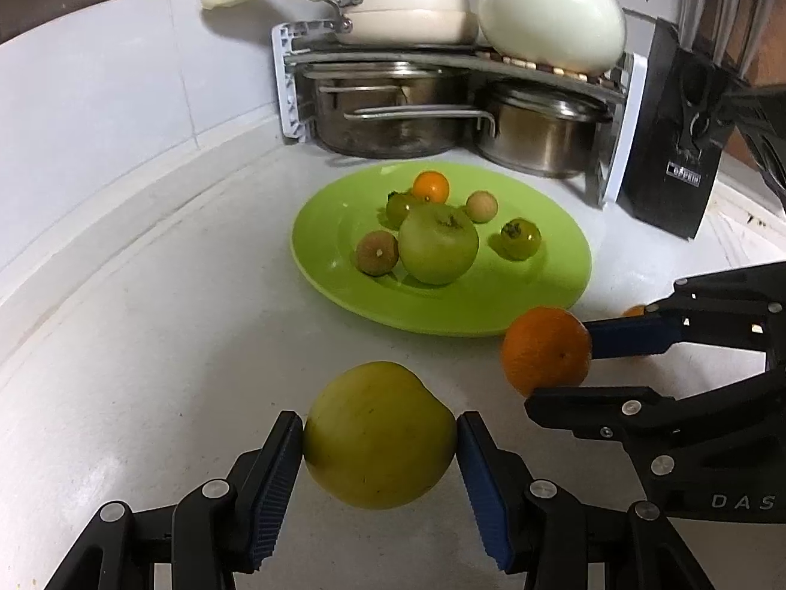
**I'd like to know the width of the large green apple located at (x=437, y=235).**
about 4.7 centimeters

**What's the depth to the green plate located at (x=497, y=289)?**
about 22.6 centimeters

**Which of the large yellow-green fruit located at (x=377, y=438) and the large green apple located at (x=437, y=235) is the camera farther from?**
the large green apple

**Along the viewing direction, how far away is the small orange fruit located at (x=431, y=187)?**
about 28.1 centimeters

